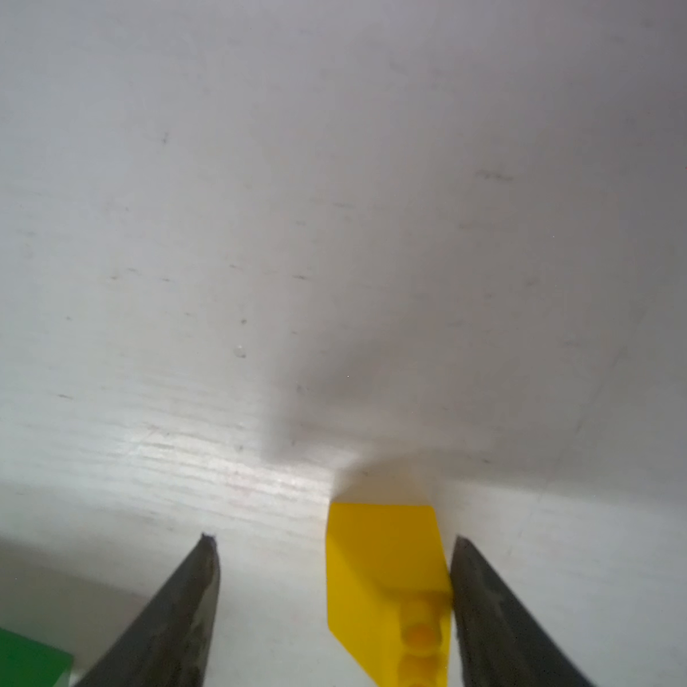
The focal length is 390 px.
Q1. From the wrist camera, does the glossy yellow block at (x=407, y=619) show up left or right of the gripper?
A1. Right

